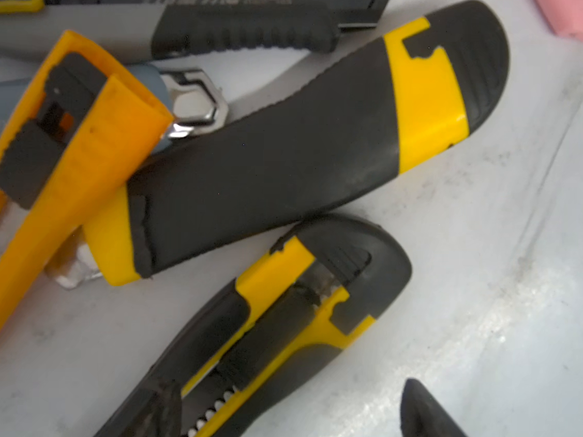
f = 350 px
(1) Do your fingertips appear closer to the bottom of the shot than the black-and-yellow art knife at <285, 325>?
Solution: yes
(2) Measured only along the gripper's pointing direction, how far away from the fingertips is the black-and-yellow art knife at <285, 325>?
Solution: 1.8 cm
